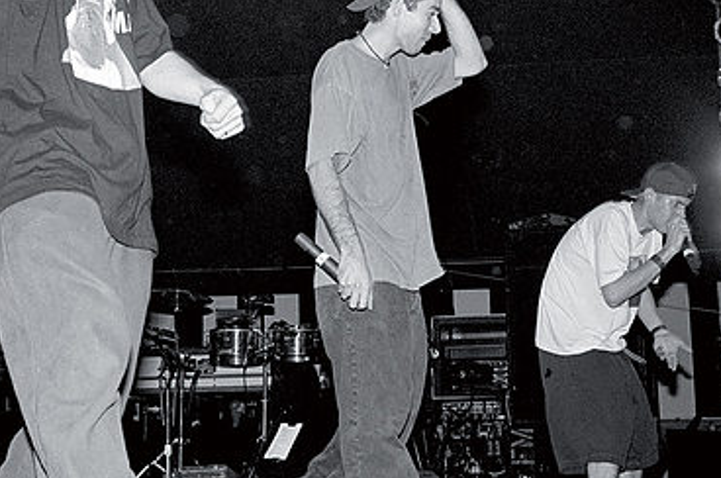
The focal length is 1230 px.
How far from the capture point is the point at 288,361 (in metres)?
9.21

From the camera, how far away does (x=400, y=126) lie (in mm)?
3739

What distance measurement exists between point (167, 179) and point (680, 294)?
5.64m

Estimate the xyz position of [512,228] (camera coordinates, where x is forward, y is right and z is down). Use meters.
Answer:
(8.48, 1.03, -0.07)

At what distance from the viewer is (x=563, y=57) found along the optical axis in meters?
11.1

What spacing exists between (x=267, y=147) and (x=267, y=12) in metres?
1.64

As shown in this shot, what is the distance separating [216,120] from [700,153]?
9404mm

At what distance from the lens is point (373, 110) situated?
3.66 meters

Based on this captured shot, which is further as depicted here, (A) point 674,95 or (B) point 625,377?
(A) point 674,95

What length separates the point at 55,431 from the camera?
1.98m

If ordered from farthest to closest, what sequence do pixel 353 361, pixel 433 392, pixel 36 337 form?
1. pixel 433 392
2. pixel 353 361
3. pixel 36 337

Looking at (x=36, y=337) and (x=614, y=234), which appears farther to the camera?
(x=614, y=234)

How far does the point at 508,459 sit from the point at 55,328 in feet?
25.5

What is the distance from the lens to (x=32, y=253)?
2.03 metres

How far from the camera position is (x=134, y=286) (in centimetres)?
221

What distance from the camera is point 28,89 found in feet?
6.92

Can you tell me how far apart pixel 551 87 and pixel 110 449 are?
9.64 meters

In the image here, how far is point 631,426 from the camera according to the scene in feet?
16.4

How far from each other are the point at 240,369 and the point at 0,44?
8.20 metres

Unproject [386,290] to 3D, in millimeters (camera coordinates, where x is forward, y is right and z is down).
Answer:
(3496, 74, 147)

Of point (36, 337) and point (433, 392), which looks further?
point (433, 392)

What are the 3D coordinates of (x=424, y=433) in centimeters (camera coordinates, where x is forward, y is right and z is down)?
(864, 44, 136)

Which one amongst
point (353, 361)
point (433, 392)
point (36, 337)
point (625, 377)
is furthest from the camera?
point (433, 392)
